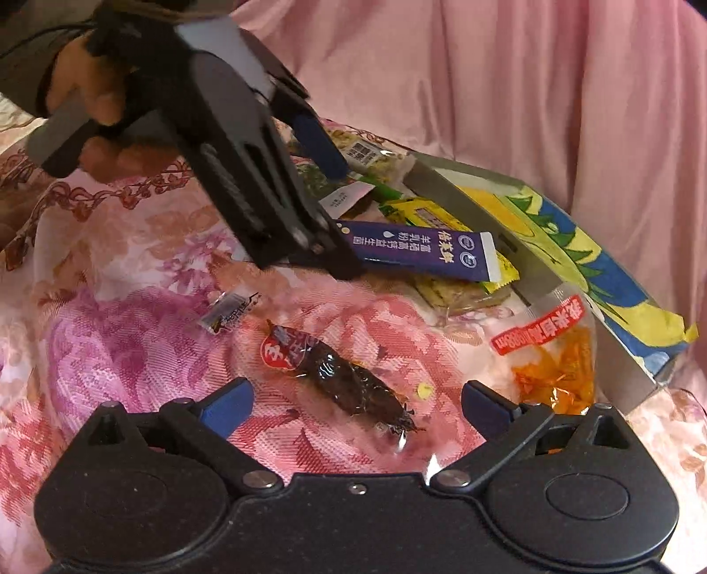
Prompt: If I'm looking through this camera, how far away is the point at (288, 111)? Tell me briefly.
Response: Depth: 0.181 m.

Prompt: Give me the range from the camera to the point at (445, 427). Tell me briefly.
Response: 0.157 m from the camera.

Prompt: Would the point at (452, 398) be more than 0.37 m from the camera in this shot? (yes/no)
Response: no

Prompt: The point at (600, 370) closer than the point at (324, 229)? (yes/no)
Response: no

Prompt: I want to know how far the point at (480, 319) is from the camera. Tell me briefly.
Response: Roughly 0.225 m from the viewpoint.

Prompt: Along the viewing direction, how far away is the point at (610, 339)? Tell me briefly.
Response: It's 0.178 m away.

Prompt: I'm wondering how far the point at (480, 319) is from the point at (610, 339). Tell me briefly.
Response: They're about 0.099 m apart.

